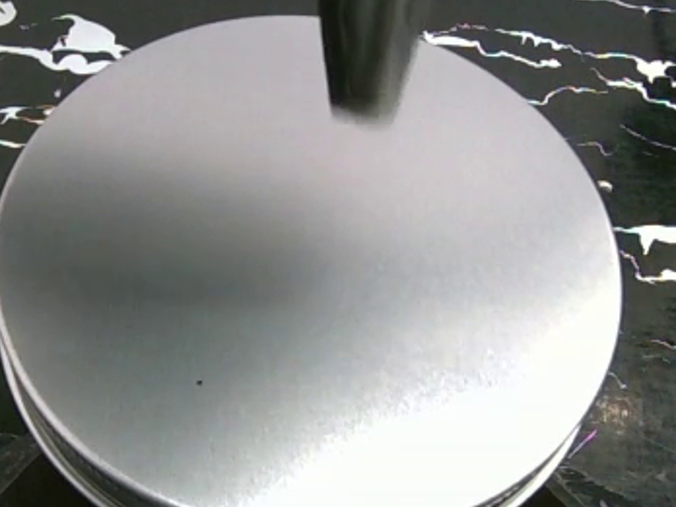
### Distance of the small round jar near (x=307, y=337) from the gripper fingertips? Use a full sentence.
The Euclidean distance from the gripper fingertips to the small round jar near (x=307, y=337) is 0.062 metres.

